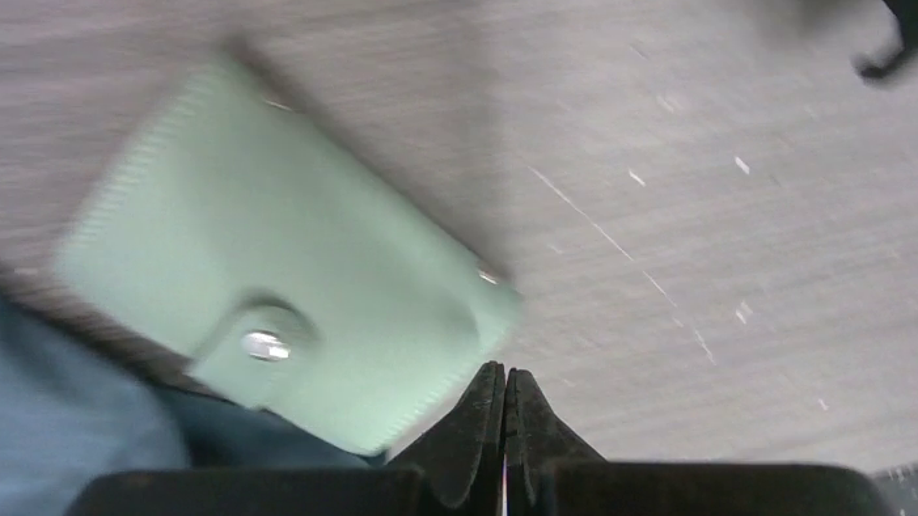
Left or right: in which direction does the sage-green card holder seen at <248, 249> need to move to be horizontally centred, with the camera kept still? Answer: Right.
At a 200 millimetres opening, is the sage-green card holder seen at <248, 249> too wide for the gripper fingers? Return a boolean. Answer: False
